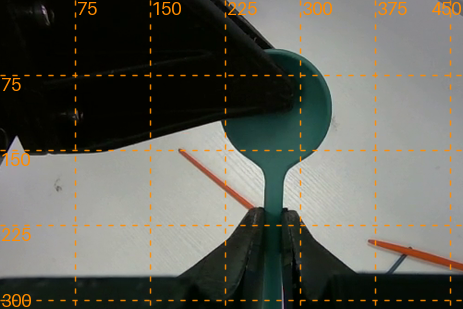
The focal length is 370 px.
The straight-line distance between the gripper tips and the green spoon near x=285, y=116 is 4.2 centimetres.
